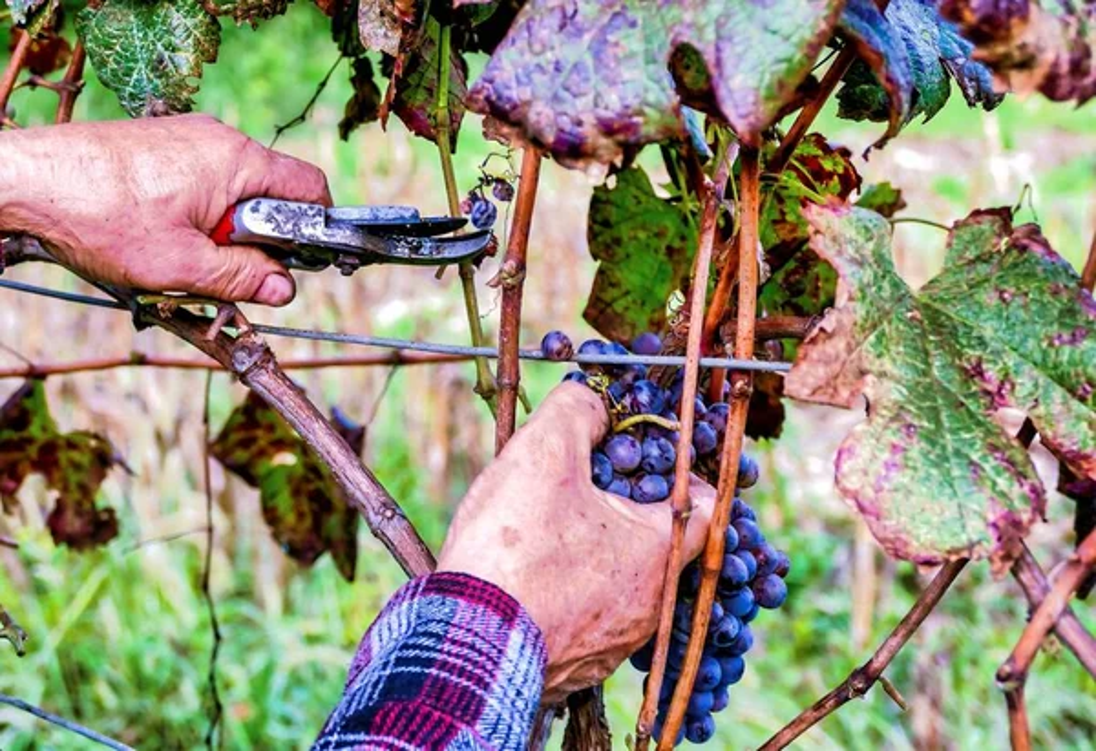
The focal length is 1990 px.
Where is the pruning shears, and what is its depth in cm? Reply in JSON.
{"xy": [347, 234], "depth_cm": 72.1}
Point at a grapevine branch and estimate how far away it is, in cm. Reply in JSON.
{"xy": [453, 211], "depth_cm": 76.7}
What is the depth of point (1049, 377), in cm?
61.2
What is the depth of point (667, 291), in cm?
85.6
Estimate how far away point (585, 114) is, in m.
0.57
